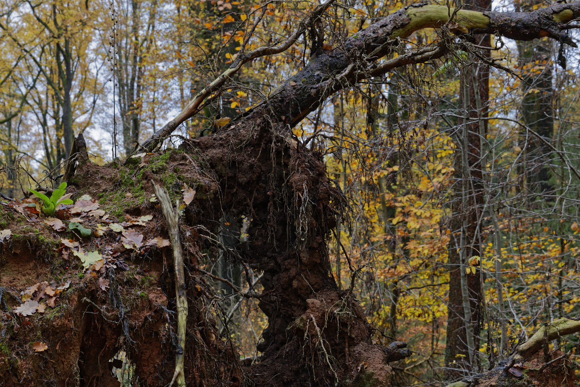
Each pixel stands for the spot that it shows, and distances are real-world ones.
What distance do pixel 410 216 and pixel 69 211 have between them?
882 cm

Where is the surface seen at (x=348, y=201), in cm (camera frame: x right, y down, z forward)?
(64, 9, 391)

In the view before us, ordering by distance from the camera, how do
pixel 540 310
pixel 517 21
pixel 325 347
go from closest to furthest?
1. pixel 325 347
2. pixel 517 21
3. pixel 540 310

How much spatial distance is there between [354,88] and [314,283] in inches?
84.2

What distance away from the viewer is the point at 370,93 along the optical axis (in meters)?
3.99

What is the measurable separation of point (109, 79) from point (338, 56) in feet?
8.17

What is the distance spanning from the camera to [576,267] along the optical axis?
6859 millimetres

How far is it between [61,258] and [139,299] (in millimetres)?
579

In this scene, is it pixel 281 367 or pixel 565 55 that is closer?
pixel 281 367

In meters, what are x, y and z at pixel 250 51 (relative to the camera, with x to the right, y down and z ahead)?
(-0.48, -1.71, 4.32)

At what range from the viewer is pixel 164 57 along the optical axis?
13148mm

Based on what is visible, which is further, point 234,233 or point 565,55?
point 234,233

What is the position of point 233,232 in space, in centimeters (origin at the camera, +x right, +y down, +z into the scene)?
(-146, 101, 923)

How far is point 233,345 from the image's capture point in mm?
3068

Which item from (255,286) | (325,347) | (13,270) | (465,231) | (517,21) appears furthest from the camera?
(255,286)

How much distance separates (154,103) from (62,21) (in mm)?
5667

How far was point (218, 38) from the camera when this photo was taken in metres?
10.5

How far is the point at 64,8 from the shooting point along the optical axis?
14641 millimetres

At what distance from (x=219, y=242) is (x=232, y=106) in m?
5.26

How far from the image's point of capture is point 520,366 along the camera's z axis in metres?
3.29

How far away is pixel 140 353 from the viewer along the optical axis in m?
2.48

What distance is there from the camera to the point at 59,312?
2.14 meters
